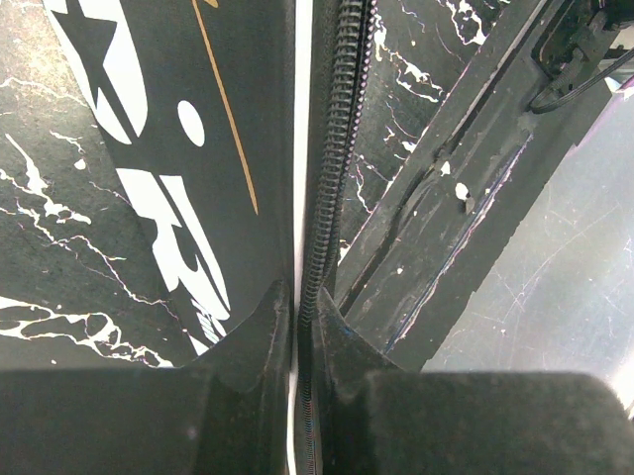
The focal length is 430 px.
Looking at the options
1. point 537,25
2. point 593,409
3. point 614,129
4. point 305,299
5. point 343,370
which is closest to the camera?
point 593,409

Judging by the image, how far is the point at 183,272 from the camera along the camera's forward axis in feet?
0.967

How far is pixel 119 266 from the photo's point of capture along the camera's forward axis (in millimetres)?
277

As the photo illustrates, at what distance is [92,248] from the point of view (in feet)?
0.875

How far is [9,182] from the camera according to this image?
238 mm

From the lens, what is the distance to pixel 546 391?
3.3cm

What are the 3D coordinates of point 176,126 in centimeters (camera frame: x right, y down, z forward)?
(-8.8, -7.0, 26.9)

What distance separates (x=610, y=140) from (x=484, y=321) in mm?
233

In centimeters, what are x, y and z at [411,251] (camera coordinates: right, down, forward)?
(8.4, 1.3, 38.4)

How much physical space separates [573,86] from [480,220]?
15.0 centimetres

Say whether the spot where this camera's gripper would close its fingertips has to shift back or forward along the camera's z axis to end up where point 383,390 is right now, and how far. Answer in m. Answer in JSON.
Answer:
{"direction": "back", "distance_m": 0.116}

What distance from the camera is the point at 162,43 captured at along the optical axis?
0.253 meters

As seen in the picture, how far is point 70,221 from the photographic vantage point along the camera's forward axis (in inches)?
10.12

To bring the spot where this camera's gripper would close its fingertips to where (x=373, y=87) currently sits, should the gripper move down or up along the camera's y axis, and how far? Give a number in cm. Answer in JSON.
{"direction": "up", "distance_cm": 13.1}

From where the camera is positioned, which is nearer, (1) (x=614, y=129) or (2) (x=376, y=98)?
(2) (x=376, y=98)

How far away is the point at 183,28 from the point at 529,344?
1.549 feet

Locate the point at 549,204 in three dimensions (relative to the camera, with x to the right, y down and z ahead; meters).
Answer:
(0.237, -0.034, 0.442)

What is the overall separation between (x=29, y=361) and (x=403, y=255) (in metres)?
0.292

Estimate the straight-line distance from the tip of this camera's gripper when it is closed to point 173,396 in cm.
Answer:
11.7

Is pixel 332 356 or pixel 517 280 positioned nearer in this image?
pixel 332 356

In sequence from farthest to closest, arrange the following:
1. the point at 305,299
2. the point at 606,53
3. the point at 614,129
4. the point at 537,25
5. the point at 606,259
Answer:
the point at 606,259
the point at 614,129
the point at 606,53
the point at 537,25
the point at 305,299

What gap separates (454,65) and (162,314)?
11.60 inches

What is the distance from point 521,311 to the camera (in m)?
0.470

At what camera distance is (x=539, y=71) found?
1.277 ft

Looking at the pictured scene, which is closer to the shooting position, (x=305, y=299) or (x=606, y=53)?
(x=305, y=299)

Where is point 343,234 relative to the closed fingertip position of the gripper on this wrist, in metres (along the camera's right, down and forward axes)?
(0.027, -0.022, 0.196)

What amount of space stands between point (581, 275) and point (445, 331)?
20.1 cm
